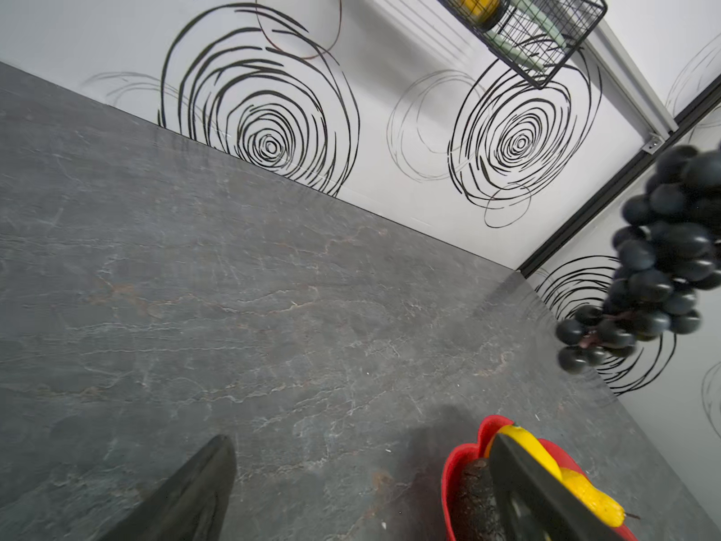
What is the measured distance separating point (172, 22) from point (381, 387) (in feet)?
1.694

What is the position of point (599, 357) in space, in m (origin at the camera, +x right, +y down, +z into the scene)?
(0.164, 0.056, 0.204)

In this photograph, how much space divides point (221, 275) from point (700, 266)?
0.356 m

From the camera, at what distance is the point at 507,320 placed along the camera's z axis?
592 millimetres

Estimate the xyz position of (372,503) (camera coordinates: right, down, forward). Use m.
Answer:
(0.010, 0.172, 0.236)

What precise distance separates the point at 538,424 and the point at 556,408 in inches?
2.95

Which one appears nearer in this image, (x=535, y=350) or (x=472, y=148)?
(x=535, y=350)

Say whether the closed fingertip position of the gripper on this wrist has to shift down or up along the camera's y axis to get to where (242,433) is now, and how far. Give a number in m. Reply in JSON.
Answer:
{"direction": "down", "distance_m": 0.062}

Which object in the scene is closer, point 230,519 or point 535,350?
point 230,519

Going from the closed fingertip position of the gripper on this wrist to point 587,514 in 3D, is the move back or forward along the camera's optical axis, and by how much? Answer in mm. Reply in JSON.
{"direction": "back", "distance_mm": 33}

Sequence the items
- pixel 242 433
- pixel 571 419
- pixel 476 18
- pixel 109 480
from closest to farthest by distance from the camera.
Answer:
pixel 109 480 < pixel 242 433 < pixel 476 18 < pixel 571 419

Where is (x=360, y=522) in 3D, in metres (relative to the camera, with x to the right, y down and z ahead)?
(0.000, 0.175, 0.223)

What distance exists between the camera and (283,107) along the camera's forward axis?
0.503 meters

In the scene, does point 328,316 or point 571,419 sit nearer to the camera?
point 328,316

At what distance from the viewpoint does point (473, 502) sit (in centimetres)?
21.9

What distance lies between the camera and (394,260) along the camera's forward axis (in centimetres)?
52.3

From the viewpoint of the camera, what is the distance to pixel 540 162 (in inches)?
26.71

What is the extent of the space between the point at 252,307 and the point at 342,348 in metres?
0.102

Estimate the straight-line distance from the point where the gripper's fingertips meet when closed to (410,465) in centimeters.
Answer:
21.8

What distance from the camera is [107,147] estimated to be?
35.2 centimetres

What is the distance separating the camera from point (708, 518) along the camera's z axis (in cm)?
48.2

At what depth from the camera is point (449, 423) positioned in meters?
0.333

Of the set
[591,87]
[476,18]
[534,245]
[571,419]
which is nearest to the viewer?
[476,18]

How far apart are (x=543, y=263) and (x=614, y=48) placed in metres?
0.501

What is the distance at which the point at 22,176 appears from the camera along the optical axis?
273 millimetres

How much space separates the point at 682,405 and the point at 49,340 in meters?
0.939

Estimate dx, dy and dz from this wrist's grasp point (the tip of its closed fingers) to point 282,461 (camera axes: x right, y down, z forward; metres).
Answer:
(-0.059, 0.082, 0.129)
